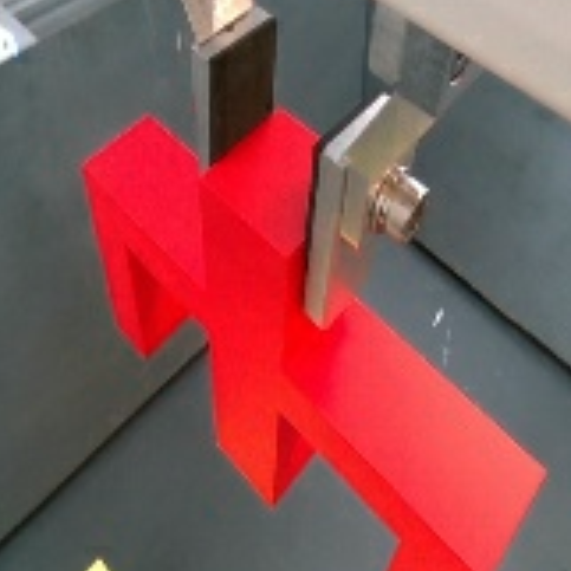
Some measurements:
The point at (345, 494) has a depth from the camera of 16 inches.
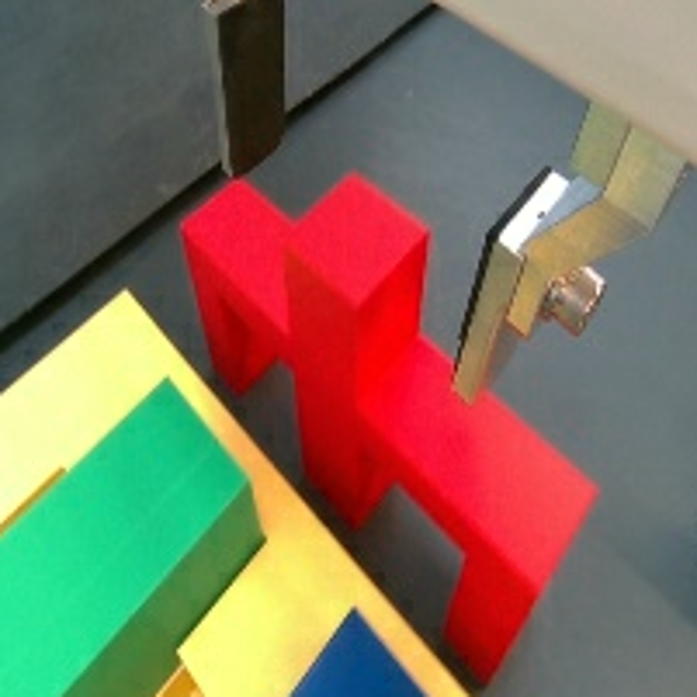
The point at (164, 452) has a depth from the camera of 6 inches.
